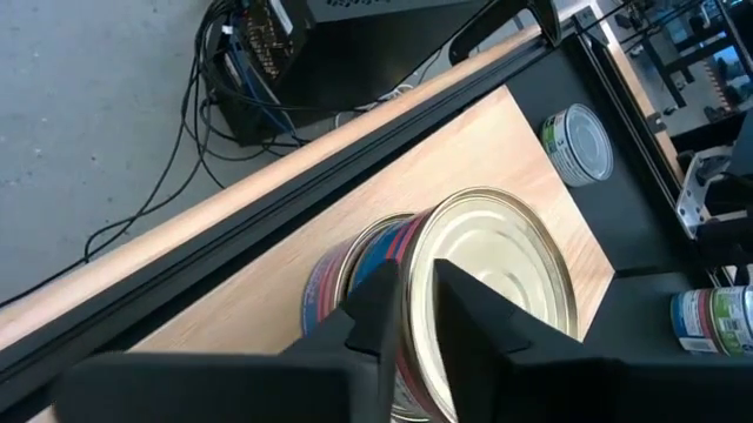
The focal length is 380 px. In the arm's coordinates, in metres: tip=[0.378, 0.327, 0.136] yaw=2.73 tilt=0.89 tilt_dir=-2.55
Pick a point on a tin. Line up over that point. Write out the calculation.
Tin: pixel (573, 134)
Where the gripper would land: (319, 307)
Gap right in the picture ≈ 0.282 m
Gap up in the picture ≈ 0.196 m
Picture right, in the arm's axes = (cos(yaw), sin(yaw)) = (cos(2.73), sin(2.73)) = (-0.916, 0.400)
Picture up, in the arm's axes = (-sin(yaw), cos(yaw)) = (-0.400, -0.916)
Move = gap right × picture right + gap up × picture up = 0.282 × (-0.916, 0.400) + 0.196 × (-0.400, -0.916) = (-0.337, -0.067) m
Goal = tip + move = (0.378, 0.327) + (-0.337, -0.067) = (0.041, 0.260) m
Distance to move = √((-0.337)² + (-0.067)²) = 0.344 m
Lined up before the move (within 0.02 m)? 0.344 ≥ 0.02, so no
